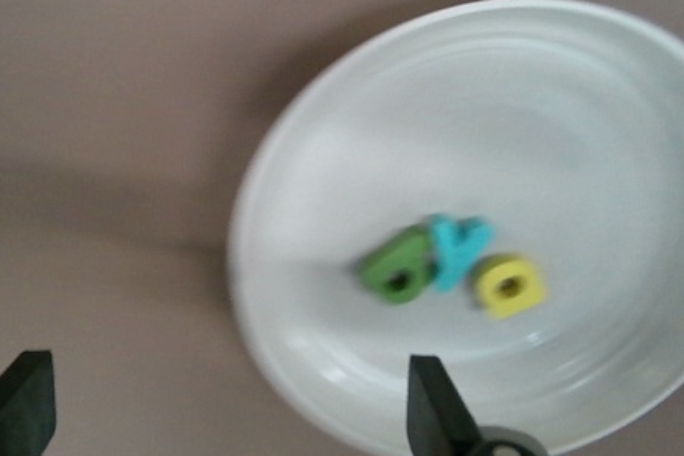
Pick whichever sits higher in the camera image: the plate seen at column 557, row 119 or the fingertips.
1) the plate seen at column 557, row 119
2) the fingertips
1) the plate seen at column 557, row 119
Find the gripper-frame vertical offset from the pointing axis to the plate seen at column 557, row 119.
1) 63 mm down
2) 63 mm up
2) 63 mm up
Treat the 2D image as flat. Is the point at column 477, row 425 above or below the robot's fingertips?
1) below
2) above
1) below
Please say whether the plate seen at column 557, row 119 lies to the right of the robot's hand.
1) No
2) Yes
2) Yes
